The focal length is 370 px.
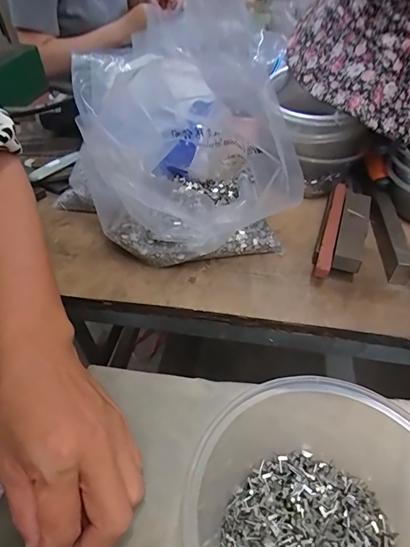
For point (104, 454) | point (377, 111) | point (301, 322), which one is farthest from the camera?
point (377, 111)

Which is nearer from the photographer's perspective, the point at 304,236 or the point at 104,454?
the point at 104,454

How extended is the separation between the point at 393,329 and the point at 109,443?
232 millimetres

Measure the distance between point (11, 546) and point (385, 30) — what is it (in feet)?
1.55

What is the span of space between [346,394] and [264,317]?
0.351 feet

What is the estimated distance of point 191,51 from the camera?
0.39 m

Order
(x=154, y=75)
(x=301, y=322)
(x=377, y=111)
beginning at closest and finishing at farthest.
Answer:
(x=301, y=322) < (x=377, y=111) < (x=154, y=75)

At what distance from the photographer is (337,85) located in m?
0.36

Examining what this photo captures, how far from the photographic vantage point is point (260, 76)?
0.42 metres

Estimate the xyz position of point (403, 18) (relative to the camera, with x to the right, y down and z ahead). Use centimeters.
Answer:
(16.5, -21.2, 31.0)

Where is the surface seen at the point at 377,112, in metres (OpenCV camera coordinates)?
(0.160, -0.149, 0.345)

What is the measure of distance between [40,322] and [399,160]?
0.36 m

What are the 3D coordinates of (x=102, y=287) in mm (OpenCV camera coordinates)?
(-90, 12, 333)

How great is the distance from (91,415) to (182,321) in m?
0.14

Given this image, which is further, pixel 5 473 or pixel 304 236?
pixel 304 236

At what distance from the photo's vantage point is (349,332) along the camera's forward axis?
305 mm

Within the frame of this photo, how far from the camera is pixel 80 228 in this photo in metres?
0.39

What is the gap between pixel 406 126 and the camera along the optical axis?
1.179 ft

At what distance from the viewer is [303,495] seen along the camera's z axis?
22.6 cm

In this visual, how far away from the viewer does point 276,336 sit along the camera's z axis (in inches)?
14.04

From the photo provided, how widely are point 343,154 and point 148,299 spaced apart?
24.8cm

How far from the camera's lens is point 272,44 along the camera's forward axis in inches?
17.65
